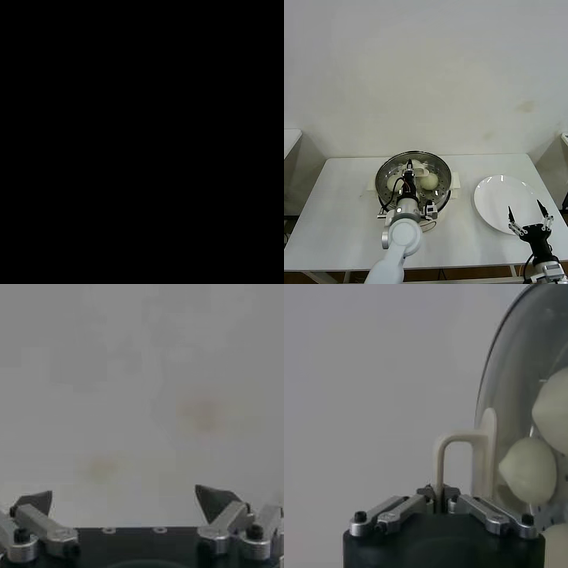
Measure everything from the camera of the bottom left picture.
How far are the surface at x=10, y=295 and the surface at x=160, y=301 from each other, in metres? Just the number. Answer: 0.295
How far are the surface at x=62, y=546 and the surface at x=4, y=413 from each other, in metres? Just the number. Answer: 0.592
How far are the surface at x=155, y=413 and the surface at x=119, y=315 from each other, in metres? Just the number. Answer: 0.205
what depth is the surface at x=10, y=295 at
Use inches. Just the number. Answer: 26.2
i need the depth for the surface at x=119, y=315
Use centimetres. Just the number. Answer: 68.8
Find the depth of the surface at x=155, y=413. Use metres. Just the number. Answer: 0.714
